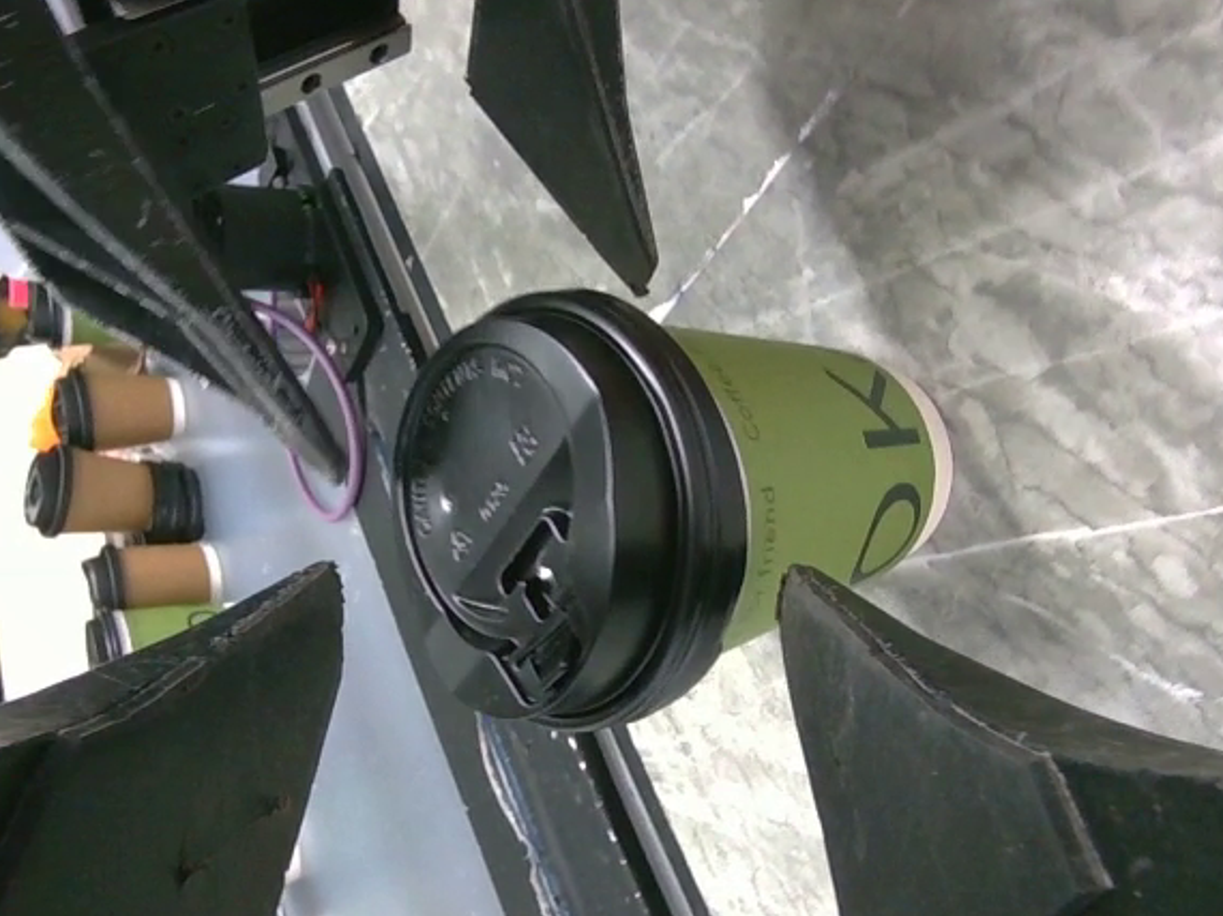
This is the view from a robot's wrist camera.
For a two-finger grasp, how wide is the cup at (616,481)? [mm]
77 mm
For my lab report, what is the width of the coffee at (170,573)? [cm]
5.6 cm or so.
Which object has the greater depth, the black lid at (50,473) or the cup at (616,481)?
Farther: the black lid
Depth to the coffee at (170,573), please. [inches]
29.7 in, roughly.
